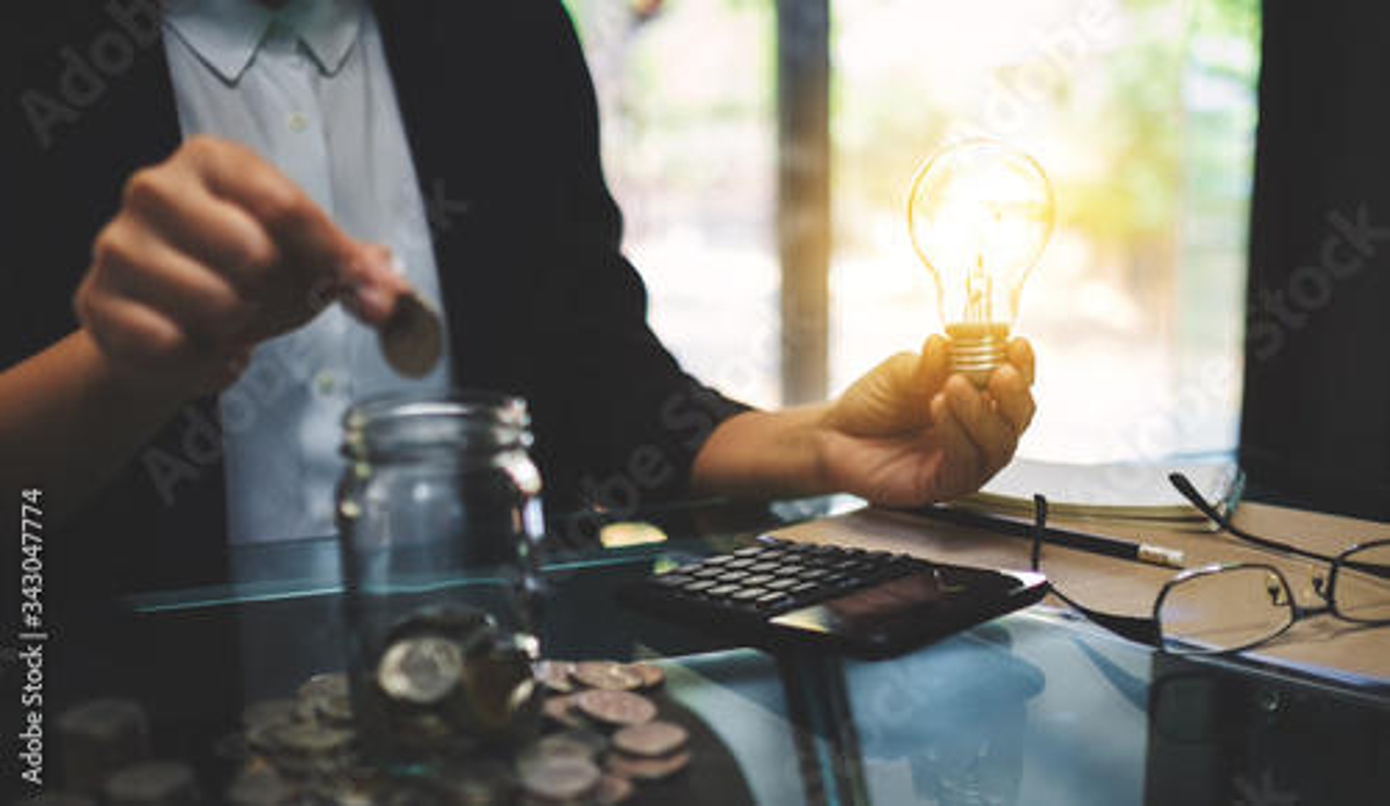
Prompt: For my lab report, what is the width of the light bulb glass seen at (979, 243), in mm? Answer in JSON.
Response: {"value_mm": 61}

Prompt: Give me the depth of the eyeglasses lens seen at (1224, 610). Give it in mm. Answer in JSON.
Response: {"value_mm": 636}

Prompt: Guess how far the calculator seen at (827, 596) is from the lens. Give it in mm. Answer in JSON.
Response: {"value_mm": 631}

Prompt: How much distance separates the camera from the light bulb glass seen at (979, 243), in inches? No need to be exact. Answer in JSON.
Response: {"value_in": 31}

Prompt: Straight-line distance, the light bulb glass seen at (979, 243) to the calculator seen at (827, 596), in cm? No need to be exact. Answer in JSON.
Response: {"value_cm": 23}

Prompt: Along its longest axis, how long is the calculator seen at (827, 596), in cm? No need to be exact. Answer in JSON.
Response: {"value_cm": 16}

